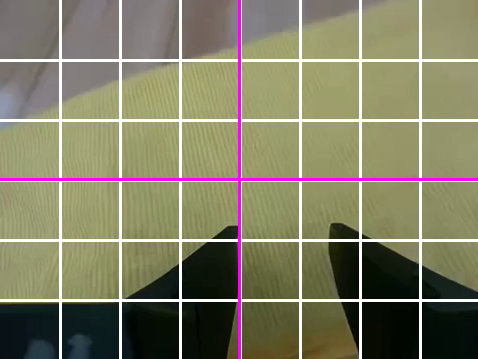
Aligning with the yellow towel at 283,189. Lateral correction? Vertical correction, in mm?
Right 2 mm, then up 8 mm
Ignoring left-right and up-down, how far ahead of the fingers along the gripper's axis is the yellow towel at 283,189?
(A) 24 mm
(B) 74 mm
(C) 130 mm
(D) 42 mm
(A)
